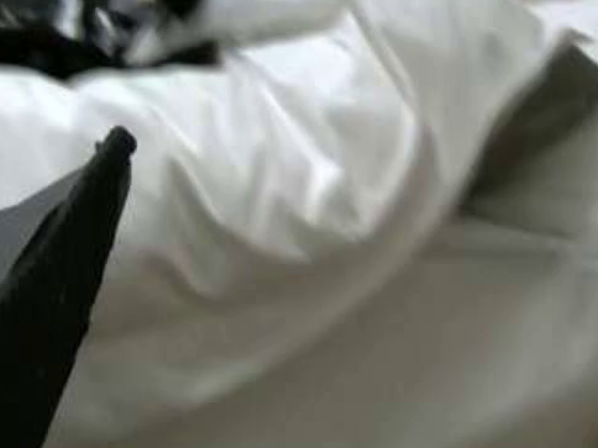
Q1. What's the depth of point [424, 414] in this frame? [inches]
A1. 17.2 in.

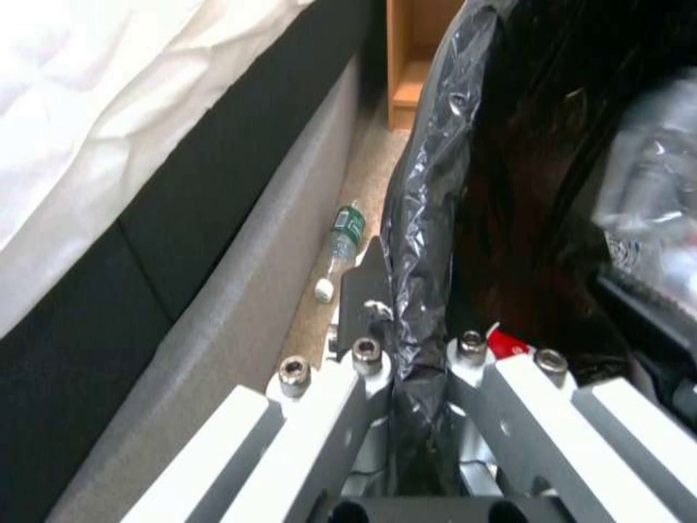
Q2. What's the depth of point [382, 73] in this frame? [inches]
A2. 34.4 in.

